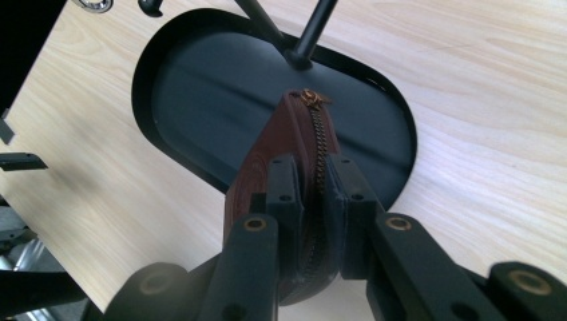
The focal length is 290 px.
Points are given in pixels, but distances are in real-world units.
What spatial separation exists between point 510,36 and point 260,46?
0.709 feet

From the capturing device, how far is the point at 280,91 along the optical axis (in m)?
0.284

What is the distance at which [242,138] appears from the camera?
0.292 meters

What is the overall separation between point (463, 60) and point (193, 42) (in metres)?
0.270

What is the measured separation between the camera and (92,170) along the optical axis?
1.167 ft

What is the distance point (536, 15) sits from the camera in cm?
22.4

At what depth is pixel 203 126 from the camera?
12.18 inches

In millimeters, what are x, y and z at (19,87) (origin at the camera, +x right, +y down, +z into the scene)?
(-407, -112, 446)

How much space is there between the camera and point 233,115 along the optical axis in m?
0.298

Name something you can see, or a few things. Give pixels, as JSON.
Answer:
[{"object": "brown zip pouch", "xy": [268, 161]}]

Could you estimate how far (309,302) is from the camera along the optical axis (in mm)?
252

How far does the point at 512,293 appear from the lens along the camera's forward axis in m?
0.052

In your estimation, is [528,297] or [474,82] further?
[474,82]

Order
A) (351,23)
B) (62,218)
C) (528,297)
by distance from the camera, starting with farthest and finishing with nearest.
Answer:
(62,218), (351,23), (528,297)

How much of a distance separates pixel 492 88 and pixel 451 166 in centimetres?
6.9

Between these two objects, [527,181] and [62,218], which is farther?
[62,218]

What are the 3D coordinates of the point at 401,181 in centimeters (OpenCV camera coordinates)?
(9.8, 1.7, 23.9)
